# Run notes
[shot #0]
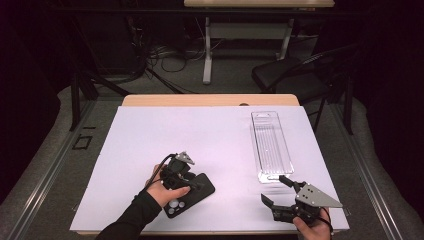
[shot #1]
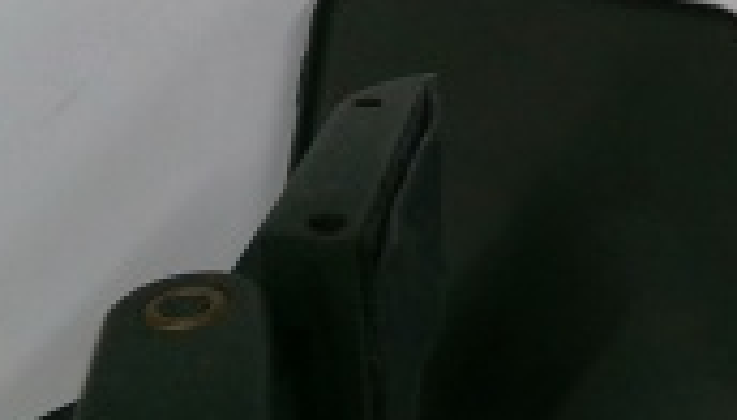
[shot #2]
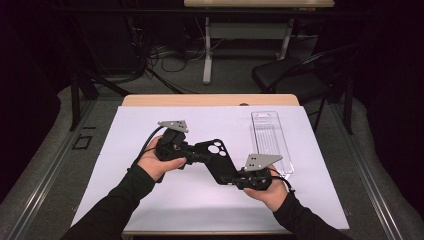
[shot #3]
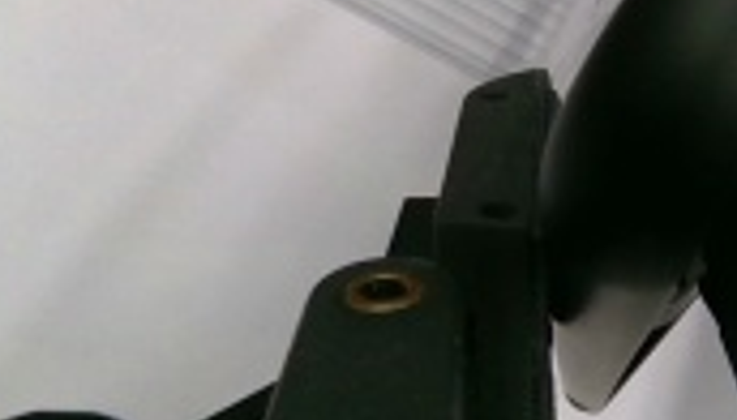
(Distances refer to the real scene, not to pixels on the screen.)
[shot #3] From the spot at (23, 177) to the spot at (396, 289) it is 23.0 centimetres.
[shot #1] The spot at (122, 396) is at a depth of 6.9 centimetres.
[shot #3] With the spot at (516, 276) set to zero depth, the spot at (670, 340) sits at 21.8 centimetres.
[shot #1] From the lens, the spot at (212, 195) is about 15.7 centimetres away.
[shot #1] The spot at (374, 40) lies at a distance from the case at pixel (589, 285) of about 5.3 centimetres.
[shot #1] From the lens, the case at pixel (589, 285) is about 14.6 centimetres away.
